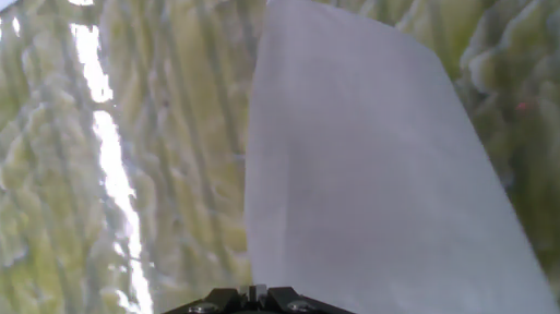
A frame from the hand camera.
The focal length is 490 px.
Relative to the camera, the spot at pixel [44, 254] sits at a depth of 0.556 m.
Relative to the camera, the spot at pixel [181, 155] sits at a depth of 0.494 m.
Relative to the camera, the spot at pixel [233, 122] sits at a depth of 0.475 m.
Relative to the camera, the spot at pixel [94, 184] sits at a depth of 0.526 m.
